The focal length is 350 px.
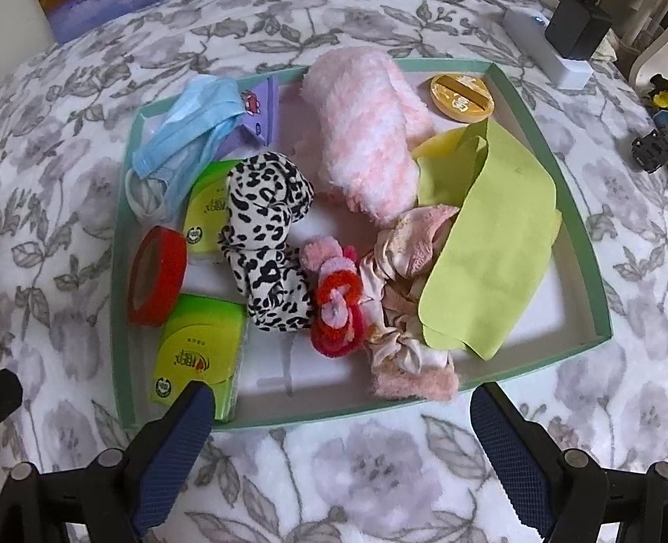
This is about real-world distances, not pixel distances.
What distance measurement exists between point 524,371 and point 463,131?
14.9cm

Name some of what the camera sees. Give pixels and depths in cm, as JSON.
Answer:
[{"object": "pink fluffy sock", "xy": [368, 134], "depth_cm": 15.7}, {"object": "red tape roll", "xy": [158, 275], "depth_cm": 17.3}, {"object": "red-pink scrunchie", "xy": [336, 307], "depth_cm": 16.2}, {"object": "blue face mask", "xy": [187, 128], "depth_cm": 18.1}, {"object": "purple card", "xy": [262, 111], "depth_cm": 22.2}, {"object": "power strip", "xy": [549, 48], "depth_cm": 25.7}]

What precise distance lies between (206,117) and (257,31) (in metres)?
0.20

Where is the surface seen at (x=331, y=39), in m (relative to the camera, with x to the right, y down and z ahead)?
(-0.004, -0.223, 0.288)

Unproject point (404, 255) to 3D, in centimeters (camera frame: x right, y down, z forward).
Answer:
(3.3, -0.8, 16.5)

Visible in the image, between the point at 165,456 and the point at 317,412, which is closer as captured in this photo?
the point at 165,456

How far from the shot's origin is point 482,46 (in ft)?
0.94

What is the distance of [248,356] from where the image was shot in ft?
0.65

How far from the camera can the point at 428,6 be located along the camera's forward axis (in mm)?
301

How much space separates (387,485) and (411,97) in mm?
247

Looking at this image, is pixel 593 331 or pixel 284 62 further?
pixel 284 62

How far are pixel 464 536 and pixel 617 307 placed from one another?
0.19m

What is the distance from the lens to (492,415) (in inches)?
3.60

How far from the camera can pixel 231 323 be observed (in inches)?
7.05

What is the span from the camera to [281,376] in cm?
19.3

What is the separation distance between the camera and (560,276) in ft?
0.67

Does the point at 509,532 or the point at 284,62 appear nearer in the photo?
the point at 509,532

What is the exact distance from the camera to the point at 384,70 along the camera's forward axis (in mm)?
171
